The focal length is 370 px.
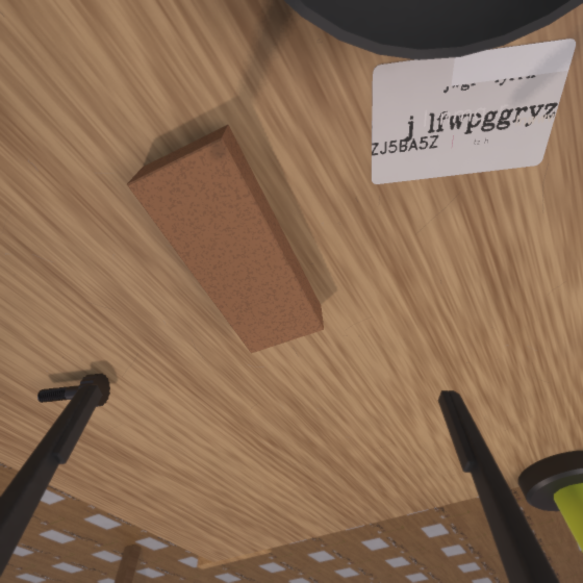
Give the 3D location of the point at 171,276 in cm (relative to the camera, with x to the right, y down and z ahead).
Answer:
(-7.4, -0.9, 22.8)

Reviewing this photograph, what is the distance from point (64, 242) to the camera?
0.698ft

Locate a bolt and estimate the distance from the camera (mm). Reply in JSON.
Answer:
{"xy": [71, 390], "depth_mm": 272}

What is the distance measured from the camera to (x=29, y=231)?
20.9 centimetres

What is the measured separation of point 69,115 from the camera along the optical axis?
0.172 meters

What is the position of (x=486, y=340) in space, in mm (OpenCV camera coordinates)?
(140, 36, 266)

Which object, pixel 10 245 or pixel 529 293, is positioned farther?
pixel 529 293

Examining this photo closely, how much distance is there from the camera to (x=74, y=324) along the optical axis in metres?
0.251

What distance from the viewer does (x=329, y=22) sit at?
0.120 m

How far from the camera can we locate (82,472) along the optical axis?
371mm

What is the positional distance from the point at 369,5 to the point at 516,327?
221 millimetres

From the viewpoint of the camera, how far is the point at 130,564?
2.261 meters

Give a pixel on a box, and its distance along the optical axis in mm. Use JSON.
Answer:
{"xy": [230, 239], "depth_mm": 186}

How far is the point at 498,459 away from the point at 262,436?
0.773 ft

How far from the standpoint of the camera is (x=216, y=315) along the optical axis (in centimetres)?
24.8

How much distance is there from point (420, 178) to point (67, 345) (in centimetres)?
25.6

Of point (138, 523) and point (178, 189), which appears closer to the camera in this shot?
point (178, 189)

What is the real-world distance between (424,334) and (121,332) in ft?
0.695

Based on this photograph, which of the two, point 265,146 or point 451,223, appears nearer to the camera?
point 265,146

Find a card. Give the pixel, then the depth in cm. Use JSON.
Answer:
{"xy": [466, 111], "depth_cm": 17.3}
